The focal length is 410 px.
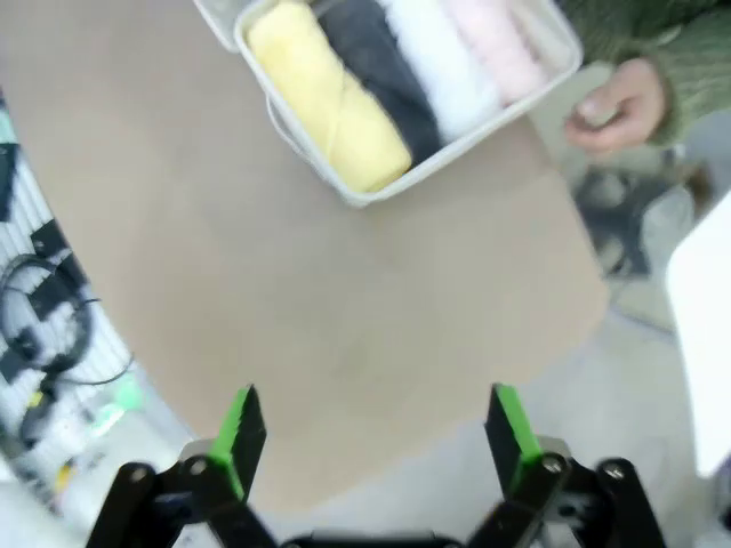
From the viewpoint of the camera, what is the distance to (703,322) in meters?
0.602

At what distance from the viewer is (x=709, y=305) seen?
0.597m

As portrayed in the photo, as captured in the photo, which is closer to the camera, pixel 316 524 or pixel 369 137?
pixel 369 137

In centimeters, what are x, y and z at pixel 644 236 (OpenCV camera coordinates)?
(82.5, -13.8, 103.0)

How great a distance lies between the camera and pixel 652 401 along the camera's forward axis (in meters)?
1.720

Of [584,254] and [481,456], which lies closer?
[584,254]

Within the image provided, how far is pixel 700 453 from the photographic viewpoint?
674 millimetres

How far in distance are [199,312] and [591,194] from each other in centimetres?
148.7

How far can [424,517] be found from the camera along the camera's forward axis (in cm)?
161.4

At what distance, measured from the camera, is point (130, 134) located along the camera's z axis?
435 millimetres

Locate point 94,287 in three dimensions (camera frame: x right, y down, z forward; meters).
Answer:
(-0.357, 0.005, 0.464)

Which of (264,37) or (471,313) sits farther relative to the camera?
(471,313)

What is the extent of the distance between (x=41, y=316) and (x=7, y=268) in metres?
0.114

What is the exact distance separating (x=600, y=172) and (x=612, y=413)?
1.126 meters

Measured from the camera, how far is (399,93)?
39.8 centimetres

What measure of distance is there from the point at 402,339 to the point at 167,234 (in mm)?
320

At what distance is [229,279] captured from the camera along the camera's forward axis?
48.1 centimetres

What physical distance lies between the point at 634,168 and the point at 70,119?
186.2 centimetres

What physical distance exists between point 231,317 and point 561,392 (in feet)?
5.132

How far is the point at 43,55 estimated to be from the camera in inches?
15.40

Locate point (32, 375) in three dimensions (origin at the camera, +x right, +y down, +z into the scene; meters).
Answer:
(-0.639, 0.176, 0.597)

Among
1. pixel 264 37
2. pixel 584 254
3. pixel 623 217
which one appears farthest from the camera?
pixel 623 217

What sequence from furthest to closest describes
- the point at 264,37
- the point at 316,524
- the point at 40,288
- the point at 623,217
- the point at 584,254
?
the point at 316,524 → the point at 623,217 → the point at 40,288 → the point at 584,254 → the point at 264,37
